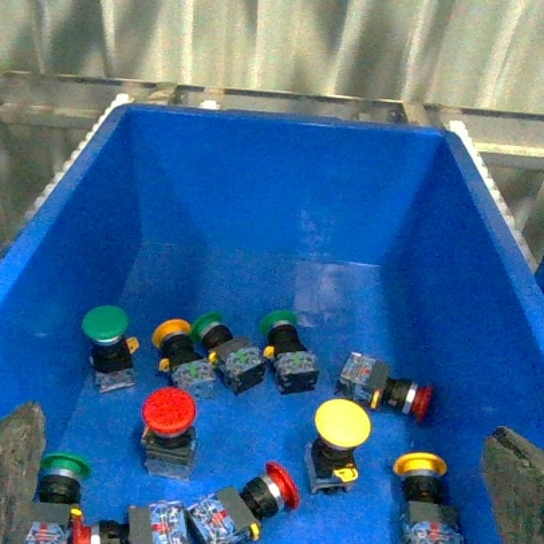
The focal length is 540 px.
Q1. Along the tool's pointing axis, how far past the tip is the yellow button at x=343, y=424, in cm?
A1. Roughly 22.4 cm

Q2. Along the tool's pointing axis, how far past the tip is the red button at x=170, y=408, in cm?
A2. Roughly 23.1 cm

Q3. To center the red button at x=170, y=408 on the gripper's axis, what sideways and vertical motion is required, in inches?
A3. 1.6 in left; 7.5 in down

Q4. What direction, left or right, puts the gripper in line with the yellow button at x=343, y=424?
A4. Right

